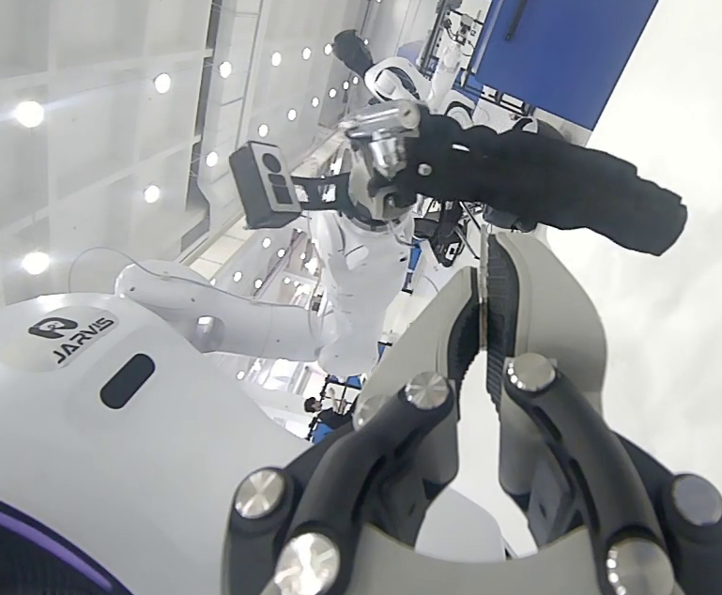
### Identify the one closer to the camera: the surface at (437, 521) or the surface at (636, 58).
The nearer one is the surface at (437, 521).

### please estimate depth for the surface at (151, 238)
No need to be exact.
211 inches or so.

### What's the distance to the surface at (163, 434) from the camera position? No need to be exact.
Roughly 19 inches.

